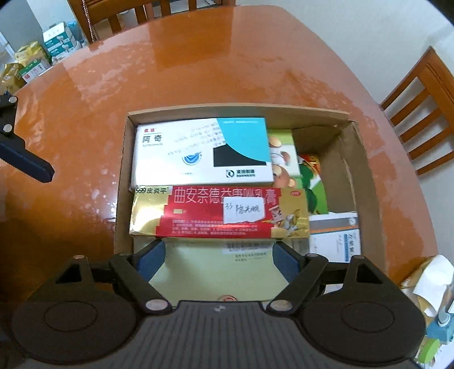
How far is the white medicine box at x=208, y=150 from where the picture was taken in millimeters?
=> The white medicine box at x=208, y=150 sits about 158 millimeters away.
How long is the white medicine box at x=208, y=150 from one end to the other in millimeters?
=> I make the white medicine box at x=208, y=150 about 107 millimeters.
